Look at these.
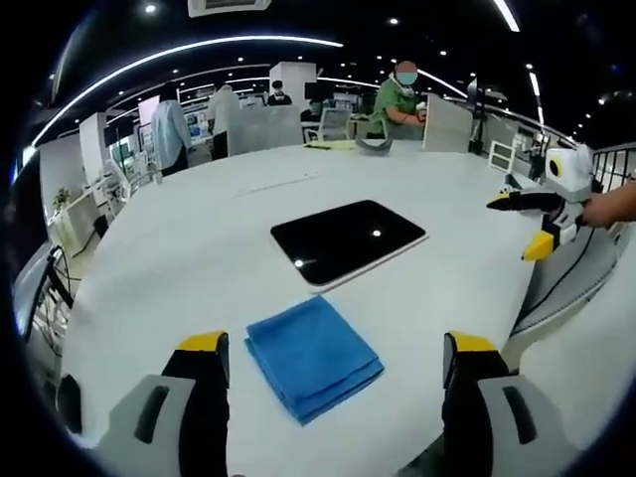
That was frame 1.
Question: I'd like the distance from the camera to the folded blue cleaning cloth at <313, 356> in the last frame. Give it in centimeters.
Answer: 16.6 centimetres

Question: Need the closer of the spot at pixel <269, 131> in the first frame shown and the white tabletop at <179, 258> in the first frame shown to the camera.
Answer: the white tabletop at <179, 258> in the first frame shown

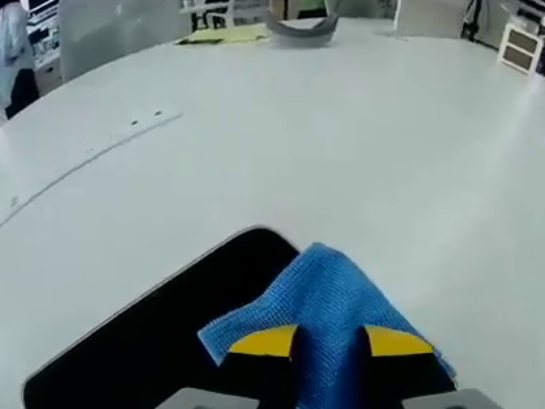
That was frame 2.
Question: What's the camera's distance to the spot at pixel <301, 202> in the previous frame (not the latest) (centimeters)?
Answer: 44.5 centimetres

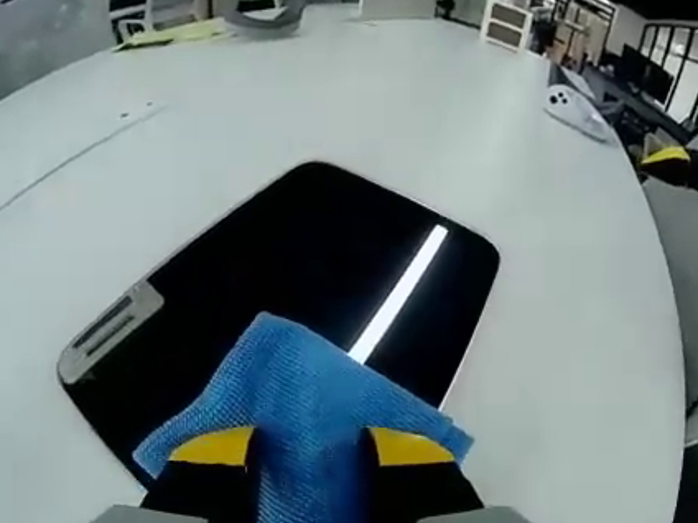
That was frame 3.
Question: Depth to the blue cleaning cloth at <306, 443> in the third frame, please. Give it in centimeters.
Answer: 10.8 centimetres

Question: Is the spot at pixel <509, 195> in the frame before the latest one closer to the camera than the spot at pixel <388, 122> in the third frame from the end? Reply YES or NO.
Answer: YES

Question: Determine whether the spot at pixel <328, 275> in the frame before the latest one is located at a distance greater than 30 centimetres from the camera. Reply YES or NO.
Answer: NO

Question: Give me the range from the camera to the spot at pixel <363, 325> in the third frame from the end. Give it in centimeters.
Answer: 20.7 centimetres

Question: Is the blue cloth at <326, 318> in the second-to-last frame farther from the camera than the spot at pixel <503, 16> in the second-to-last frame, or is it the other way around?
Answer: the spot at pixel <503, 16> in the second-to-last frame

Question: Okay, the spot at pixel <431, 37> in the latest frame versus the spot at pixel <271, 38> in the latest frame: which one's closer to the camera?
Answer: the spot at pixel <271, 38> in the latest frame

